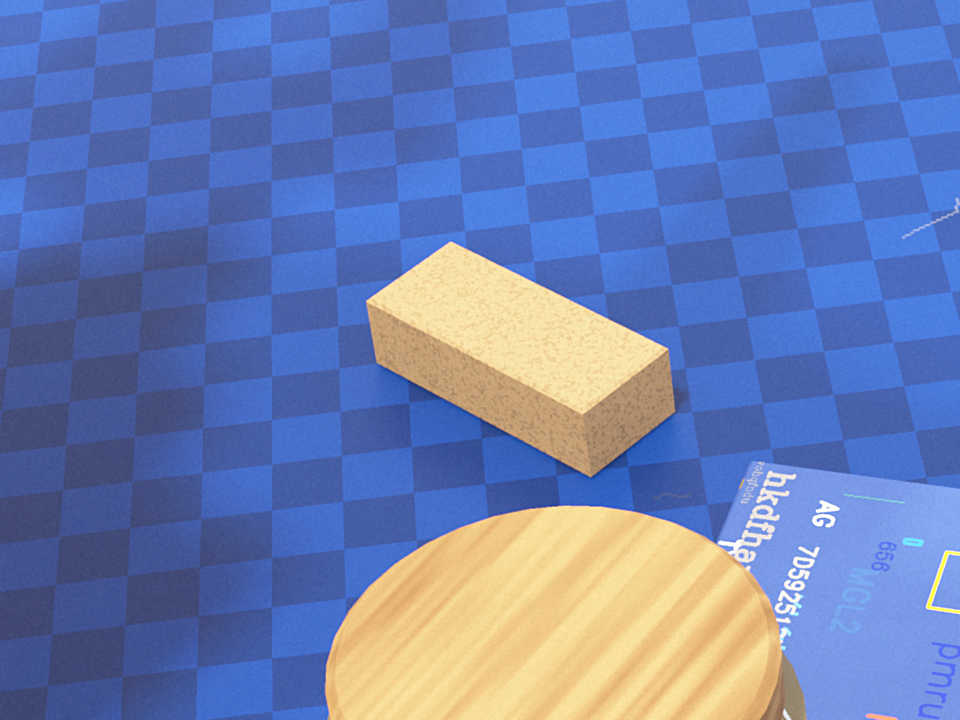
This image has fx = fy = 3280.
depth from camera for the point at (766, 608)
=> 22.6 inches
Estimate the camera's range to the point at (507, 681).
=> 22.3 inches
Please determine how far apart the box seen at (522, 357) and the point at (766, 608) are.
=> 8.1 inches
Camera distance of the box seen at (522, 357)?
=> 30.3 inches
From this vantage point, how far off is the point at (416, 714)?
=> 22.1 inches
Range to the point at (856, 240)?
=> 32.4 inches
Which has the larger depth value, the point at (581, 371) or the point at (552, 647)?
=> the point at (581, 371)
